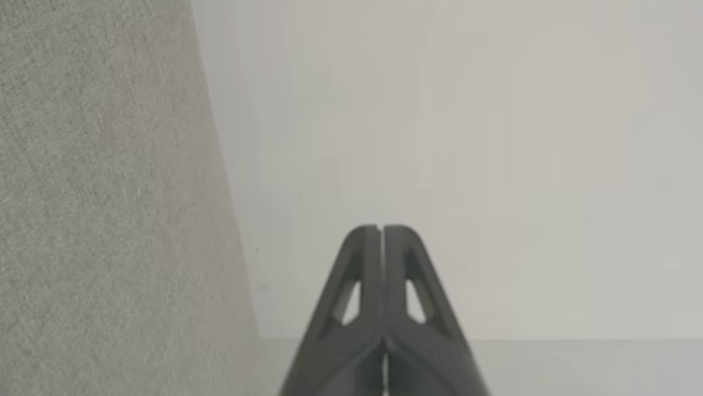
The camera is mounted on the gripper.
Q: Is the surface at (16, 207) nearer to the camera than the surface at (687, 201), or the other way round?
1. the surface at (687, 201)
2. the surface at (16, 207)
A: 2
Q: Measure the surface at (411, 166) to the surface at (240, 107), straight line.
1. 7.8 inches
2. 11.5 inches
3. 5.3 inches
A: 1
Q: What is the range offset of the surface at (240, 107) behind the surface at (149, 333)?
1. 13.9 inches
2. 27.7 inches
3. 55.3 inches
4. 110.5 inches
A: 1
